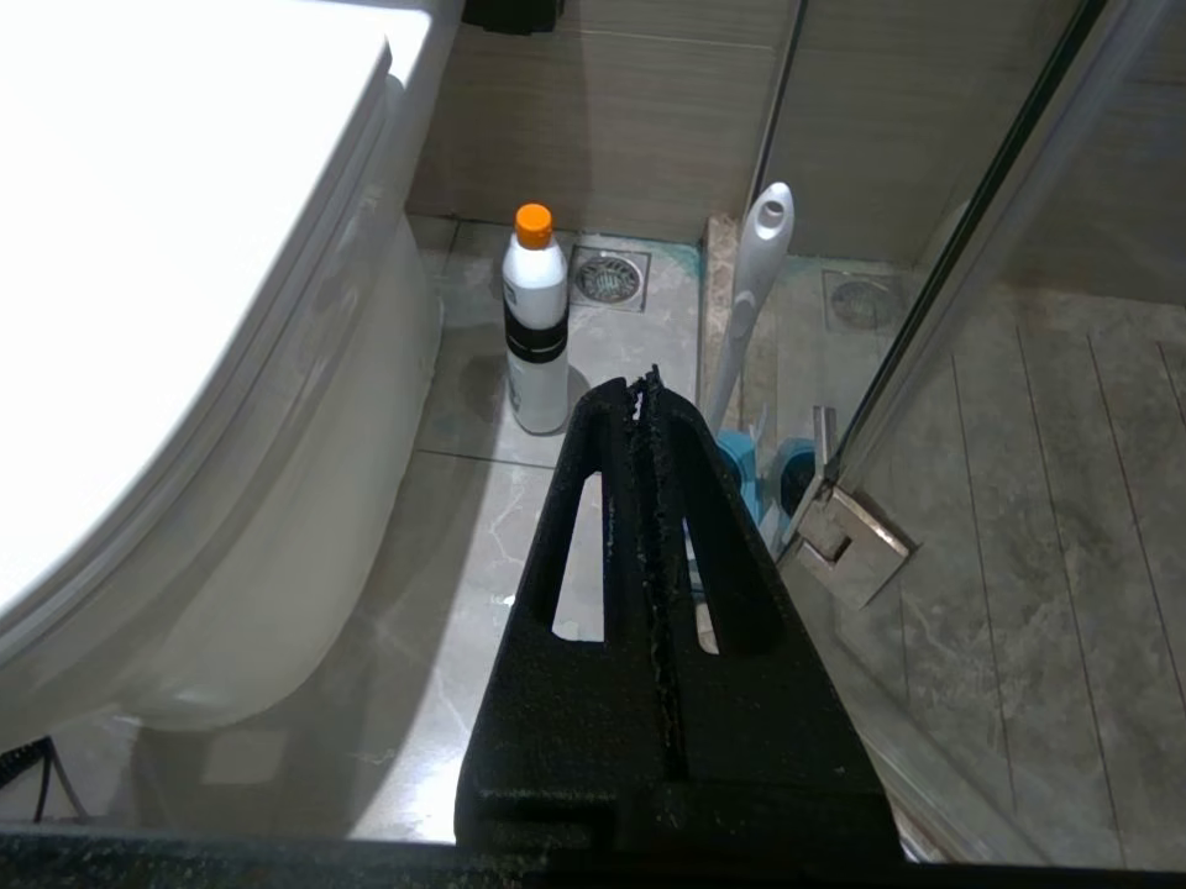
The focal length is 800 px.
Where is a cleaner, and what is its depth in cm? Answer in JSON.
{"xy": [536, 322], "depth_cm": 74.8}
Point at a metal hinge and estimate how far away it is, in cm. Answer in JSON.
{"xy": [855, 545], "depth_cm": 47.5}
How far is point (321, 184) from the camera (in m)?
0.477
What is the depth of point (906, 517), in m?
0.436
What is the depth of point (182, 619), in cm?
46.7
